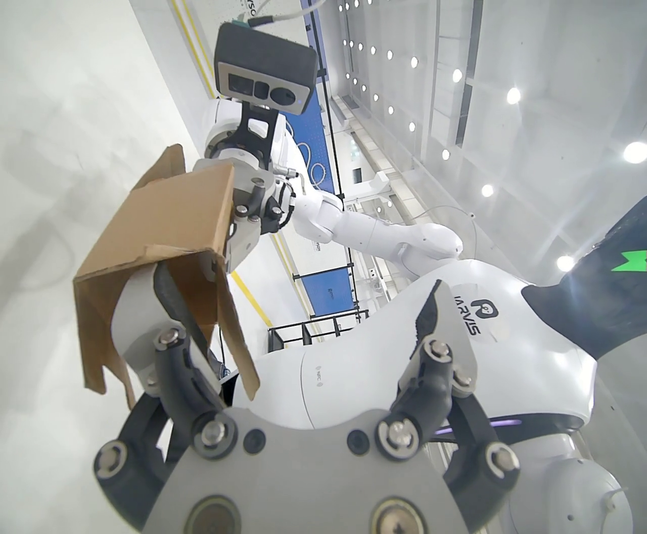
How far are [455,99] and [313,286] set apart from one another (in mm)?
3942

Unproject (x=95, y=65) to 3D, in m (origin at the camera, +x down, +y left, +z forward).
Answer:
(-0.289, 0.300, 0.304)

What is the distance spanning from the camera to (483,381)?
0.996 ft

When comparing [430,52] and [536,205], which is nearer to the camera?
[536,205]

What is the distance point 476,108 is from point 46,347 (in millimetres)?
5117

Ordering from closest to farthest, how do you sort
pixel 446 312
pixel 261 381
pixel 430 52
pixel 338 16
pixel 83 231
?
1. pixel 446 312
2. pixel 83 231
3. pixel 261 381
4. pixel 430 52
5. pixel 338 16

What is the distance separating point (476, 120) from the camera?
3652 millimetres

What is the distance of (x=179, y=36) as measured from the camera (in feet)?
6.465

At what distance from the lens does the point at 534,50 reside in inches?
99.09

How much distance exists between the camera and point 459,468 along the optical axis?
0.212 ft

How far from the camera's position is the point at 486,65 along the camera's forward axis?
3152mm

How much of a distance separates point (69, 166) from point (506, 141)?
4.743 metres

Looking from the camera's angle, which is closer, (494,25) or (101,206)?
(101,206)

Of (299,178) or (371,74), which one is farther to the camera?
(371,74)

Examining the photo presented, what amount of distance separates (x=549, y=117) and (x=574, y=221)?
4.394ft

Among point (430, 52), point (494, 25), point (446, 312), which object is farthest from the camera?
point (430, 52)

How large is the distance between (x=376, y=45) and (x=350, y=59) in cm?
92.9

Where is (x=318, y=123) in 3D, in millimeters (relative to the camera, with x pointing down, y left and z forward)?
(-1645, -104, 2647)

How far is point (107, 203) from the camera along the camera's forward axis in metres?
0.301

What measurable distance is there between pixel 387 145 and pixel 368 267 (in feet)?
10.784

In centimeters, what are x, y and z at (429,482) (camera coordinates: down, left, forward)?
(4.4, -2.5, 4.8)

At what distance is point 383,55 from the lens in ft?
16.258

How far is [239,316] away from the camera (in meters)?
2.004
